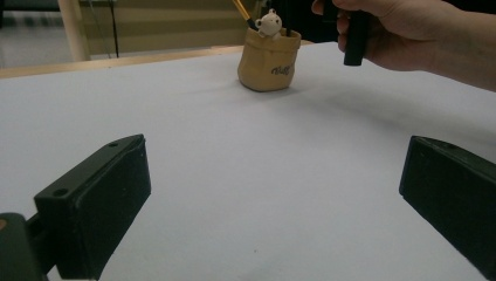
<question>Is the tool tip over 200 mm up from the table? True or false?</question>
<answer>False</answer>
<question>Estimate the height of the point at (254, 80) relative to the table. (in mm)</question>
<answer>17 mm</answer>
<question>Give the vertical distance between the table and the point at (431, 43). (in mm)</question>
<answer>103 mm</answer>
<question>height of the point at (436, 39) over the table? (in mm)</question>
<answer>108 mm</answer>
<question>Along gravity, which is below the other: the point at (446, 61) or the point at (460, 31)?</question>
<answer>The point at (446, 61)</answer>
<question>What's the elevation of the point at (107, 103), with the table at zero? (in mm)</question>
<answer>0 mm</answer>
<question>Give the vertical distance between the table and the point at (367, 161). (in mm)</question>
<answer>0 mm</answer>
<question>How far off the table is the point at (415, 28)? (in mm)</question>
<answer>116 mm</answer>
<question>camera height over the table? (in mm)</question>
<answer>150 mm</answer>
